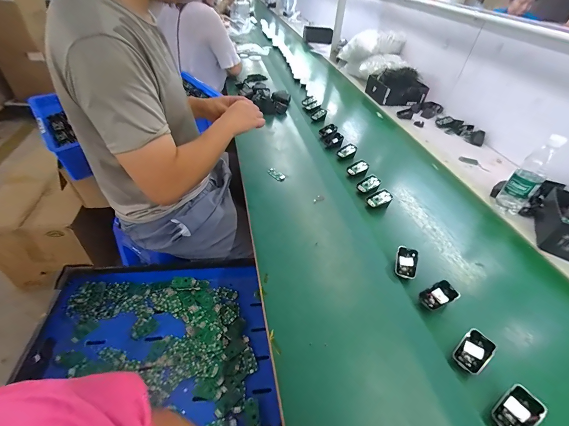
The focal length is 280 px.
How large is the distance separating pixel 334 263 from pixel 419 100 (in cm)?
112.4

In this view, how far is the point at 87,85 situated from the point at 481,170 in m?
1.153

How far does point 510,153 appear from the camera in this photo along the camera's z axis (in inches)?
41.35

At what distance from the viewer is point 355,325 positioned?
0.559 metres

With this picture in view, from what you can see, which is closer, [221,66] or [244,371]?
[244,371]

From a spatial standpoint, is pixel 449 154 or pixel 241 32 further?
pixel 241 32

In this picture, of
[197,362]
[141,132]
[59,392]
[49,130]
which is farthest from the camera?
[49,130]

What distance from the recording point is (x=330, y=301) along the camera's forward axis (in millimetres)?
591

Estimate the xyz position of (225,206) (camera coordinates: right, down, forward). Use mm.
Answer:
(-175, -20, 828)

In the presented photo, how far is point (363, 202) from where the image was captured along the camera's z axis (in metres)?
0.821

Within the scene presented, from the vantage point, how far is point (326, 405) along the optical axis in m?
0.463

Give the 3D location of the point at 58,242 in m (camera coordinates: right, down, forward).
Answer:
(-0.945, 0.121, 1.177)

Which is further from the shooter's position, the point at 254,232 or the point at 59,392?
the point at 254,232

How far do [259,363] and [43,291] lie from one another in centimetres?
125.2

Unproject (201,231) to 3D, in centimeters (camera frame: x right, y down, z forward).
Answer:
(-22.8, 5.1, 77.7)

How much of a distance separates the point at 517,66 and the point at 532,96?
0.136 metres

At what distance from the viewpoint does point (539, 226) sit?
2.445 ft

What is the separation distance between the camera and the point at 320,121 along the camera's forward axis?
119.3 centimetres

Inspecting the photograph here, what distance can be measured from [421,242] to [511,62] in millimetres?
902

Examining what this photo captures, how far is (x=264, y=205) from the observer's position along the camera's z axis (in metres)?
0.765

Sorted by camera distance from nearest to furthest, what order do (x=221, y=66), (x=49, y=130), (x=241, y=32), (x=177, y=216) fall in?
(x=177, y=216) < (x=49, y=130) < (x=221, y=66) < (x=241, y=32)

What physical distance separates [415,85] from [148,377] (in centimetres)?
156.9

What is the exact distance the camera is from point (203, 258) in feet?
2.691
